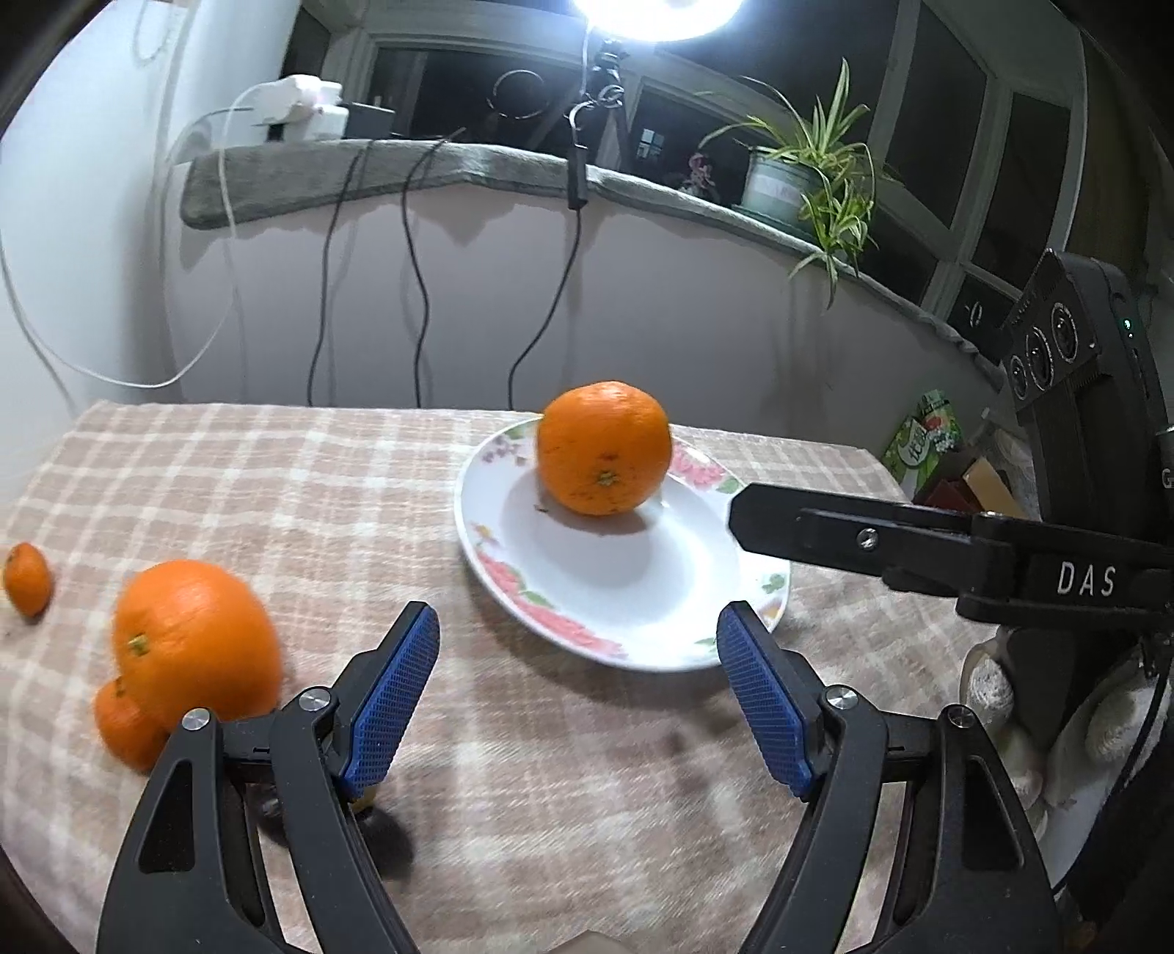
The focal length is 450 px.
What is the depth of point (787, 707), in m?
0.07
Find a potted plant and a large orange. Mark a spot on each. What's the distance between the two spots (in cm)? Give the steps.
Potted plant: pixel (808, 177), depth ≈ 43.3 cm
Large orange: pixel (604, 448), depth ≈ 21.7 cm
Gap in the image plane ≈ 48.7 cm
Depth gap = 43.3 - 21.7 = 21.6 cm
Distance = √(gap in the image plane² + depth gap²) = √(48.7² + 21.6²) = 53.3 cm
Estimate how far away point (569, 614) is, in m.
0.19
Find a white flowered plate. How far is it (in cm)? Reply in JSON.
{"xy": [610, 566], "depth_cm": 23.4}
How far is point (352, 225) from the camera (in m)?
0.35
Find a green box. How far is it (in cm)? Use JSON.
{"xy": [921, 441], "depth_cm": 68.3}
